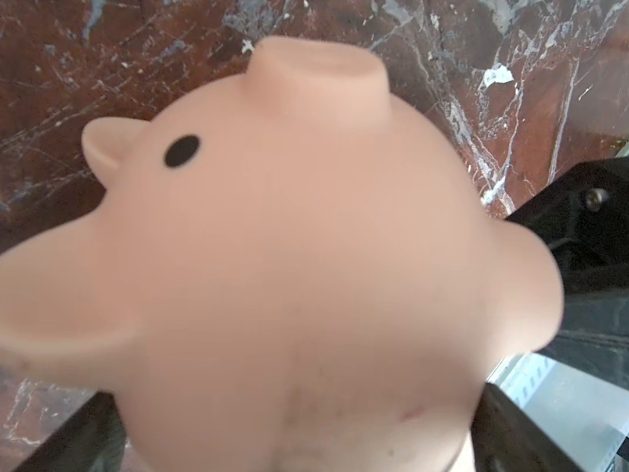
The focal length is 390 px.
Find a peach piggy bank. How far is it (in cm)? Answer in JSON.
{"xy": [294, 295], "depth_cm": 6.3}
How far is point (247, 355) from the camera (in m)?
0.06
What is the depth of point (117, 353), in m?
0.07
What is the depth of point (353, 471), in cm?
7.0
